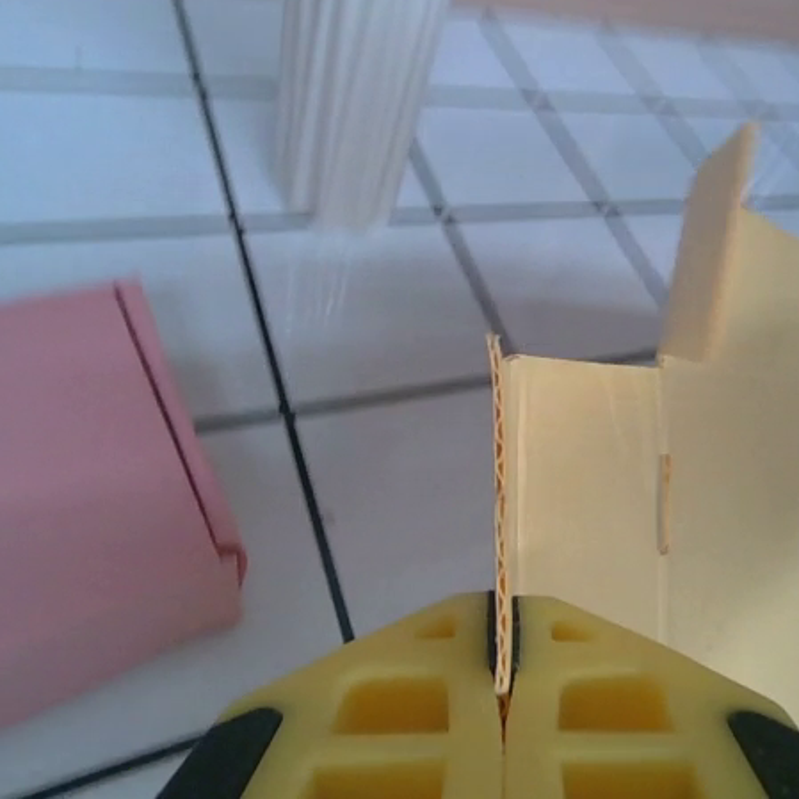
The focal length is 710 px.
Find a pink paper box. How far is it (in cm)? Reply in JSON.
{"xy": [84, 541], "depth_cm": 17.4}
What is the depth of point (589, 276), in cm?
35.8
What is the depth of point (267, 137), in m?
0.347
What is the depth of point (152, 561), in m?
0.176
